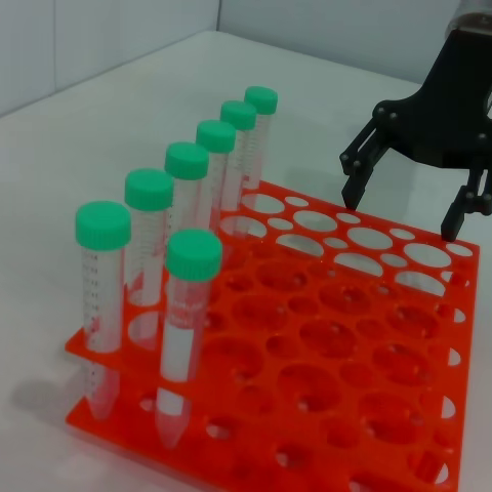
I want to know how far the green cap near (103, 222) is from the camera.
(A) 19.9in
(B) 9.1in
B
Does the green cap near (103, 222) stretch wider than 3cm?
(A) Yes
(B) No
B
